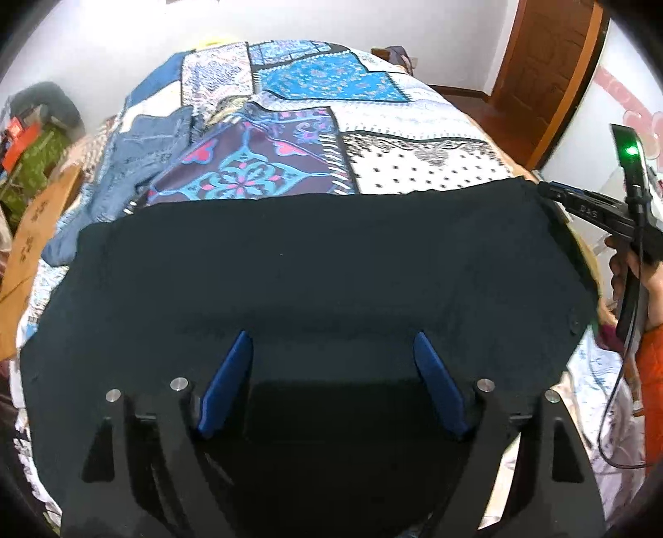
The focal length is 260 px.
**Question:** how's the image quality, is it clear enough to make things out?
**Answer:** it's fairly clear and well lit, with dark corners from the wide-angle lens.

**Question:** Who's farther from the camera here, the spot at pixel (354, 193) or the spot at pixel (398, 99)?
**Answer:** The spot at pixel (398, 99).

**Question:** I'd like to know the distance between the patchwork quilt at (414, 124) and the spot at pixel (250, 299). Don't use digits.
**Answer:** Twelve inches.

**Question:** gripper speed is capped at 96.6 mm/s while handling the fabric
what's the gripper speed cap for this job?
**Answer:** 96.6 mm/s

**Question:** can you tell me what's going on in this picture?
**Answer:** a gripper is facing a black cloth spread over a patchwork-covered bed, with a hand holding a black device on the right and a wooden door in the background.

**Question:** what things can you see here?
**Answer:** black cloth, patchwork bedding, denim, wooden door, gripper jaws, handheld device

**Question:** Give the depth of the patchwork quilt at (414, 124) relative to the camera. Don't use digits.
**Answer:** Twelve inches.

